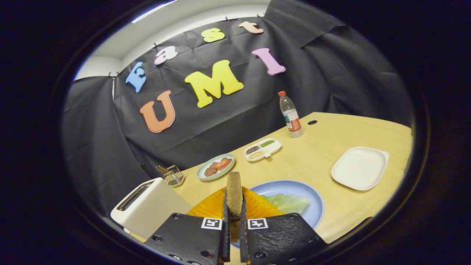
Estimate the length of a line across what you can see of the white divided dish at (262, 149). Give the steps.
Actual size: about 17.7 cm
Opposite edges: (246, 158), (280, 141)
Size in the image = sqrt((280 - 246)^2 + (158 - 141)^2) = 38 px
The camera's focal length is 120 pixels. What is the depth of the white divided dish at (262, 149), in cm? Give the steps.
Distance = focal length * actual size / size in the image = 120 * 17.7 / 38 = 55.9 cm
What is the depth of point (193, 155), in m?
0.834
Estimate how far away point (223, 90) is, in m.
0.799
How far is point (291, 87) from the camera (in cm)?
80.9
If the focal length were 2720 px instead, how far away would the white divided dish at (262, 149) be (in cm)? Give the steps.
Distance = focal length * actual size / size in the image = 2720 * 17.7 / 38 = 1266.9 cm
